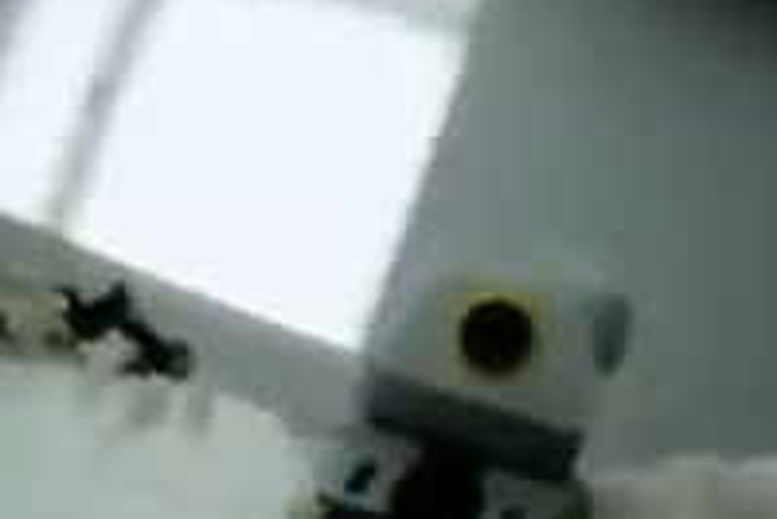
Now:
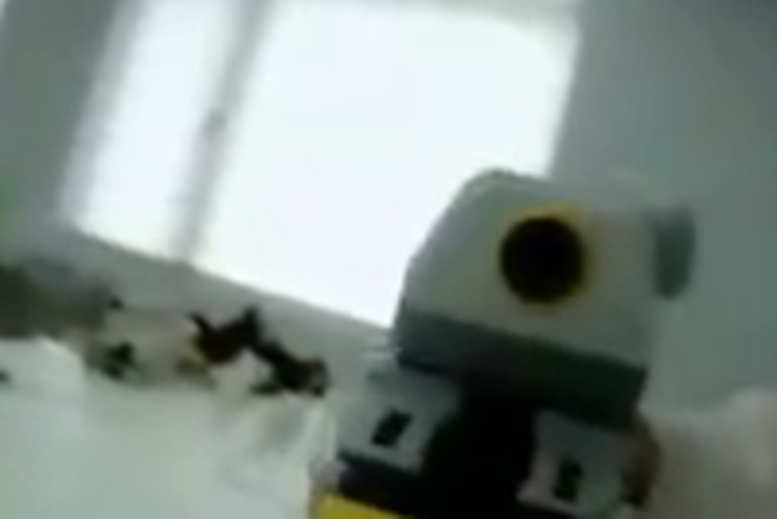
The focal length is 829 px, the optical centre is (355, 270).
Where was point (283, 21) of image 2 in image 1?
[179, 0]
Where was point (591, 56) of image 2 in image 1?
[481, 67]
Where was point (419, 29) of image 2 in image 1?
[313, 23]
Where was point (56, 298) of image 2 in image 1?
out of view
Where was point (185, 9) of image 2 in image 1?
out of view
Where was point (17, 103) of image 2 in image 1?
out of view
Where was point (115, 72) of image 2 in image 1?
[6, 35]
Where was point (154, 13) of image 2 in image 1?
out of view
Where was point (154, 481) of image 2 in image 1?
[27, 459]
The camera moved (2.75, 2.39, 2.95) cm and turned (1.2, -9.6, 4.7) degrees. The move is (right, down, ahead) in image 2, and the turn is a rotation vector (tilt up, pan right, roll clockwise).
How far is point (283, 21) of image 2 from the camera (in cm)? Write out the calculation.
In image 1: (179, 0)
Lens distortion: too large to triangulate
Estimated depth ≈ 270.5 cm
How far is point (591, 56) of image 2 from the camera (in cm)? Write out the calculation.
In image 1: (481, 67)
Lens distortion: too large to triangulate
Estimated depth ≈ 238.7 cm
